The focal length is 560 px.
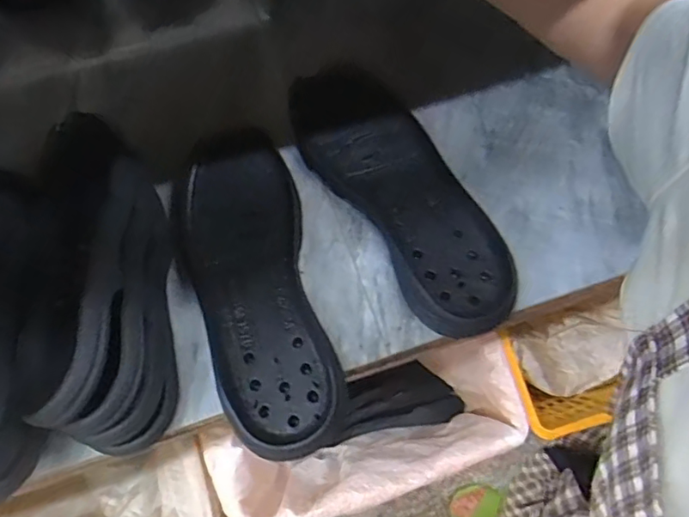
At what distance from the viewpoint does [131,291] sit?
1.310ft

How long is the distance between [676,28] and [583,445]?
0.38 metres

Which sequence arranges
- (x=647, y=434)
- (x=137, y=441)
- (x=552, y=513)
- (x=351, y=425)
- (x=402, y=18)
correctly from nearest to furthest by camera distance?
(x=647, y=434) → (x=137, y=441) → (x=552, y=513) → (x=402, y=18) → (x=351, y=425)

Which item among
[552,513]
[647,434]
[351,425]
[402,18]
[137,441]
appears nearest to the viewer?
[647,434]

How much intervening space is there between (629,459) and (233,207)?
1.230ft

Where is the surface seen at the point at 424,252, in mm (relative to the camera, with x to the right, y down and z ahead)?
(69, -6, 482)

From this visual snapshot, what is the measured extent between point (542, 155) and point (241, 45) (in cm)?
33.0

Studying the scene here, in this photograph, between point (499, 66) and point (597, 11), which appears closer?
point (597, 11)

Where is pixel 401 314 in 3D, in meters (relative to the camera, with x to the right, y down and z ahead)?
(0.049, 0.048, 0.479)

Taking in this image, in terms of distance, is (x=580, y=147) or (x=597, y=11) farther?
(x=580, y=147)

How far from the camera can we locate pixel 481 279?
467mm

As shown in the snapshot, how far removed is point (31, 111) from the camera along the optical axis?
0.55 metres

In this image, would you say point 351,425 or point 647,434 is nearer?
point 647,434

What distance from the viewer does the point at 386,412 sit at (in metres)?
1.11

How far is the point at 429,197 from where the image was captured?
50.9 cm

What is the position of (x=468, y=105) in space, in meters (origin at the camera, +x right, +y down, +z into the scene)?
(0.125, -0.155, 0.567)

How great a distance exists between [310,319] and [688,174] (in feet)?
0.92

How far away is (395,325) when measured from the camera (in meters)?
0.47

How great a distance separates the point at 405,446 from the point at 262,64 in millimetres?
642

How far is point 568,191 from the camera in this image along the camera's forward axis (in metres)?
0.52

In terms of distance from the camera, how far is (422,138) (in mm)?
540

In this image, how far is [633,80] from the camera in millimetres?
364

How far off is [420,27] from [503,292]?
31.2 centimetres
